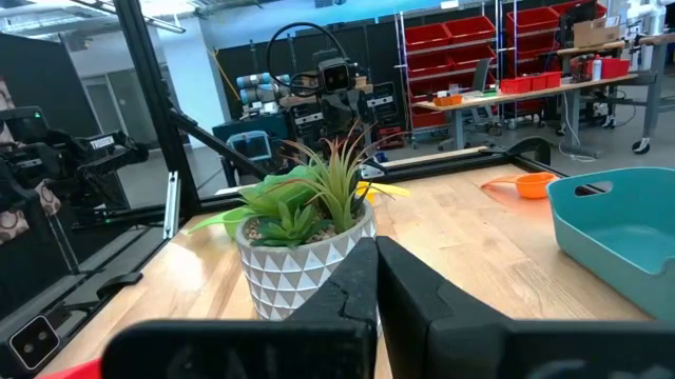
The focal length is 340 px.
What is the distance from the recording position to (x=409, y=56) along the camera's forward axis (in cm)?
363.1

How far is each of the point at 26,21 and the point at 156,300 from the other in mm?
4357

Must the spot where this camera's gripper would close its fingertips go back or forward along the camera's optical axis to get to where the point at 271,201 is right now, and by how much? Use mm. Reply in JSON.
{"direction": "forward", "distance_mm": 184}

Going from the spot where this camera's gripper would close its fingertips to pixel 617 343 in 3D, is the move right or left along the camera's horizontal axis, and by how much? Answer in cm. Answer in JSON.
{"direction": "right", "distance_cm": 1.8}

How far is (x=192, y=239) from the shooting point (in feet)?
2.05

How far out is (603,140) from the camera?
3.20 meters

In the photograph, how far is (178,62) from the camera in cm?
418.6

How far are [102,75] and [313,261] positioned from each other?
428.0 centimetres

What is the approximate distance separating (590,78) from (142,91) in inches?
130.31

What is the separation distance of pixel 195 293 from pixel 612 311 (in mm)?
460

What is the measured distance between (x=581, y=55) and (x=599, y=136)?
2.748ft

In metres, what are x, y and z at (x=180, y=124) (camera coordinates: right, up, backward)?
(-0.319, 0.135, -0.691)

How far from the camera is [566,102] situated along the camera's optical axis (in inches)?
120.17

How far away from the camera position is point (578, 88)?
9.562 ft

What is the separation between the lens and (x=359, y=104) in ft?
1.82

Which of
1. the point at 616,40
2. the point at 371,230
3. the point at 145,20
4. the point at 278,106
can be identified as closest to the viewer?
the point at 371,230

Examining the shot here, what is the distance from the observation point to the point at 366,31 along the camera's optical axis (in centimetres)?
366.4

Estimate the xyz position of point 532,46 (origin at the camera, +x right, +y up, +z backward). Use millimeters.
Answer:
(2019, 1498, -3509)

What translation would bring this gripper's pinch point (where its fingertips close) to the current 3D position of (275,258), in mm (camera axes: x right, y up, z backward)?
(-59, -34, -155)

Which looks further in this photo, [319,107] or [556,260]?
[319,107]

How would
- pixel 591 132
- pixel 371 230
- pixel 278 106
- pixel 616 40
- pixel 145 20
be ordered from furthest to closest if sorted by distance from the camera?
pixel 591 132, pixel 616 40, pixel 278 106, pixel 145 20, pixel 371 230

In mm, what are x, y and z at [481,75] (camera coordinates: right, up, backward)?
(1354, 1091, -3196)

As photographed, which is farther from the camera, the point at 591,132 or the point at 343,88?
the point at 591,132

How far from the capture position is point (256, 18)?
3965mm

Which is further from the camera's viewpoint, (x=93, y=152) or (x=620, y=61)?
(x=620, y=61)

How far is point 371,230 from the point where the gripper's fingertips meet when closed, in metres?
0.19

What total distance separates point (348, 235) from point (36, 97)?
8.967 feet
